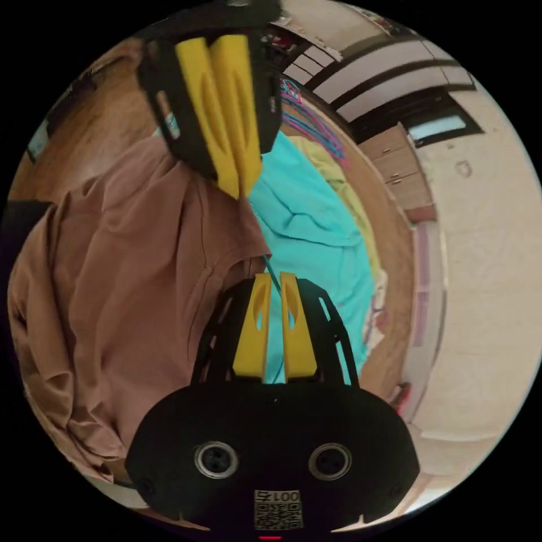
**Question:** distance from camera to point x=412, y=232 in centimetres? Just the number.
**Answer:** 133.6

**Question:** How far is point x=383, y=212 from where the picture was taken in centimetres? Just the number.
**Answer:** 71.4

**Question:** quick q: point x=328, y=161 under 70 cm from the cam?
**Answer:** Yes.

